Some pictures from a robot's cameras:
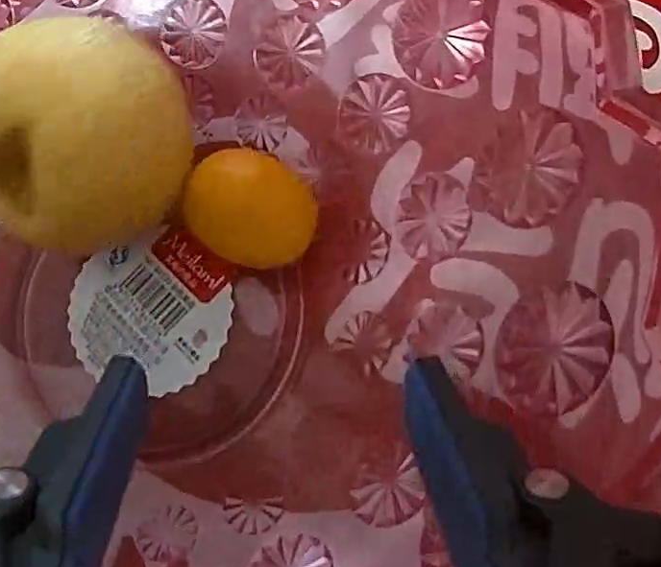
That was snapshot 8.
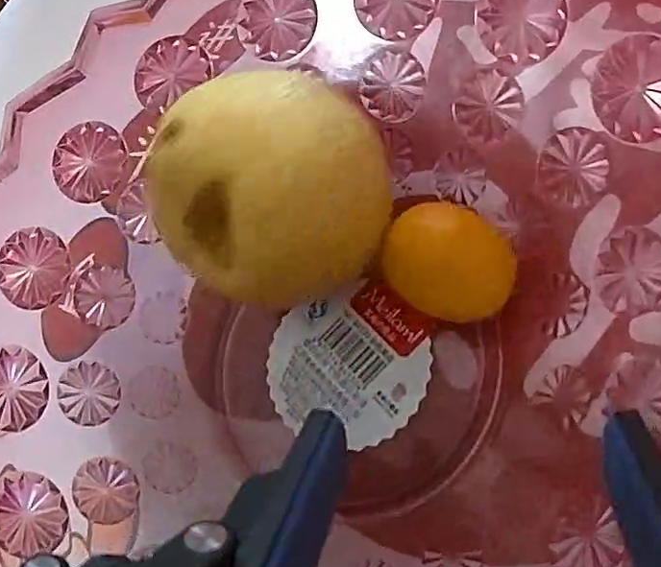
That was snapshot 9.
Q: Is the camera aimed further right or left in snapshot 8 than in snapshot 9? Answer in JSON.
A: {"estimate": "right"}
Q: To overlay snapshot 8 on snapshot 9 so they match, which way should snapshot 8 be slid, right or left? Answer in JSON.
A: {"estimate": "right"}
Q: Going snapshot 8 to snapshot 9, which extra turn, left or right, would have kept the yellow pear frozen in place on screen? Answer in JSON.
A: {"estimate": "right"}
